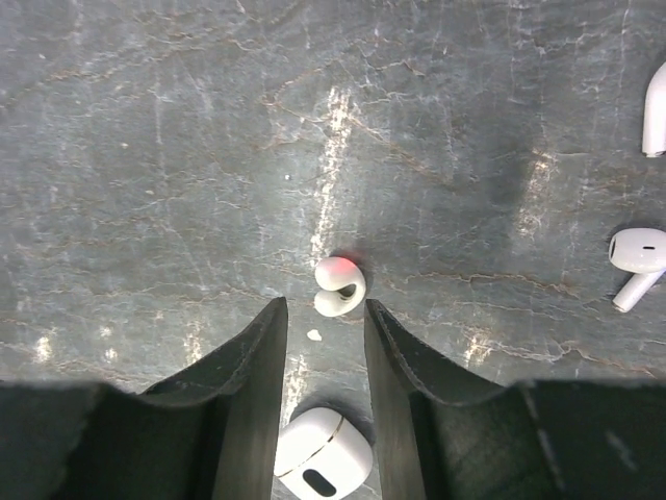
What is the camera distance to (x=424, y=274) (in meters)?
0.172

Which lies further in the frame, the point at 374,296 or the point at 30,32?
the point at 30,32

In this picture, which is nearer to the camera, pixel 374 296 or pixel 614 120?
pixel 614 120

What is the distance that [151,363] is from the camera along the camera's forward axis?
0.253 metres

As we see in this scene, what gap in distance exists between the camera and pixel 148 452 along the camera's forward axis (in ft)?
0.138

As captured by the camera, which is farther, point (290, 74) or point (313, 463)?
point (313, 463)

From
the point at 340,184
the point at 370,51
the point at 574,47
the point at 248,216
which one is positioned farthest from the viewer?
the point at 248,216

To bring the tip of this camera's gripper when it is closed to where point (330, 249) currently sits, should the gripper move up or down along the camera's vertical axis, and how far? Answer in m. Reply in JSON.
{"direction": "up", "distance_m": 0.021}

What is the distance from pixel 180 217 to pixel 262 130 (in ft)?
0.219

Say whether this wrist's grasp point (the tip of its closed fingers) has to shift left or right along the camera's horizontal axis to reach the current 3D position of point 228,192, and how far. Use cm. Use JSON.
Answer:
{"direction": "left", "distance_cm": 4.7}

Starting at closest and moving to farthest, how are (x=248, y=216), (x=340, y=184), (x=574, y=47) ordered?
(x=574, y=47)
(x=340, y=184)
(x=248, y=216)

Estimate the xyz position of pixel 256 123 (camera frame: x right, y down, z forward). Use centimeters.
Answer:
(-3.2, -5.5, 17.7)

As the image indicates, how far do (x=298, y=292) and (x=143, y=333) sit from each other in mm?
115

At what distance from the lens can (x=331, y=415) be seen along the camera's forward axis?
201mm

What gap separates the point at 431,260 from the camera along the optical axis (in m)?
0.169

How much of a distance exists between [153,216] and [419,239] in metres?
0.139

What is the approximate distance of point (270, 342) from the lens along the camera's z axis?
105mm

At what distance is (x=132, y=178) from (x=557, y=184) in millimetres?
197

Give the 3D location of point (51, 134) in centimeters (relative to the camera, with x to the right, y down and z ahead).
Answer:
(-15.4, -6.4, 22.2)

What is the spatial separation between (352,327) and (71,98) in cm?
18.6

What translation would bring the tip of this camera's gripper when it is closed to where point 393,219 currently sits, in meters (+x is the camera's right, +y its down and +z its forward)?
(0.028, -0.034, 0.020)

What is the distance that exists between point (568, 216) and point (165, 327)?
0.697 feet

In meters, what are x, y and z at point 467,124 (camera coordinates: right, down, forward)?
(0.050, -0.046, 0.148)

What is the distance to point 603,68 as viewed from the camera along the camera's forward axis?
12.9cm

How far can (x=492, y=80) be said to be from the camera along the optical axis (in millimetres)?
141

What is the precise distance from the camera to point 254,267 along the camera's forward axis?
0.202m

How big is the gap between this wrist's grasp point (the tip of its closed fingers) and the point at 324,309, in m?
0.035
